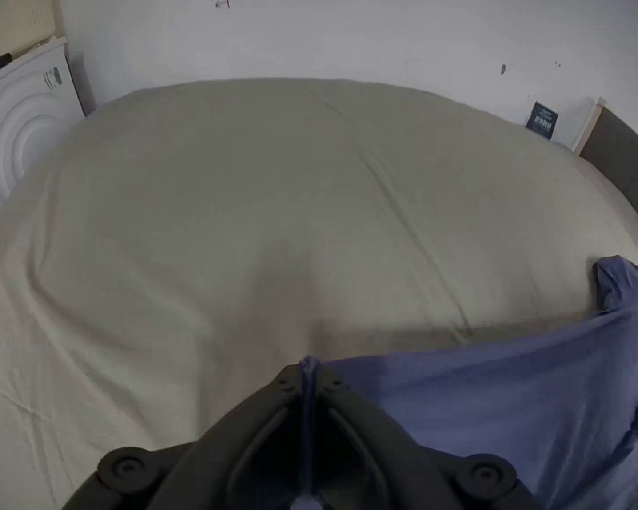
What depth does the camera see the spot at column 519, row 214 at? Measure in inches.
12.0

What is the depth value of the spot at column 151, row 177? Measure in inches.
12.0

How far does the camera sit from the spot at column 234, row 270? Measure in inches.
8.5

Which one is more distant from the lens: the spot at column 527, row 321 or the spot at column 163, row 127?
spot at column 163, row 127

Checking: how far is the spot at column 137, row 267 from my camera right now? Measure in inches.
8.3

